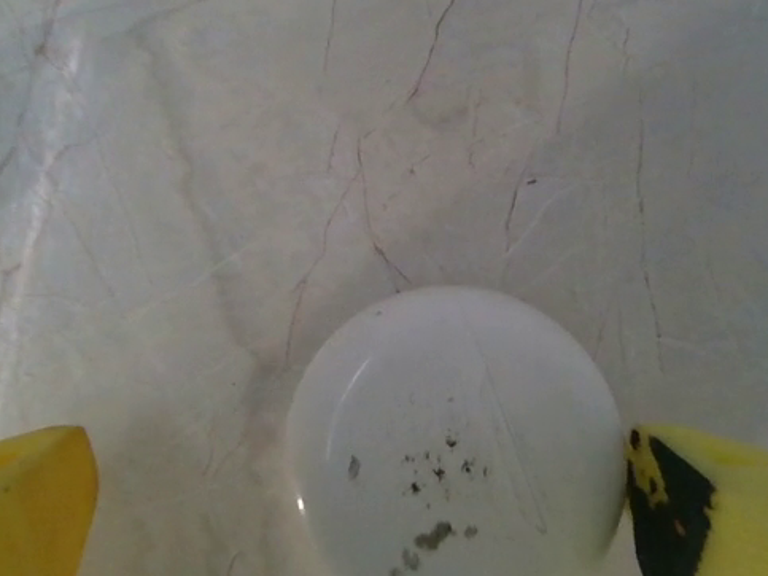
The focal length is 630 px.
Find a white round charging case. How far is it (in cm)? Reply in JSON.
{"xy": [455, 436], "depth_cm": 8.3}
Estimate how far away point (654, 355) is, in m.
0.106
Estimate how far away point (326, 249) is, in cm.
10.8
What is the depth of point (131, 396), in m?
0.103
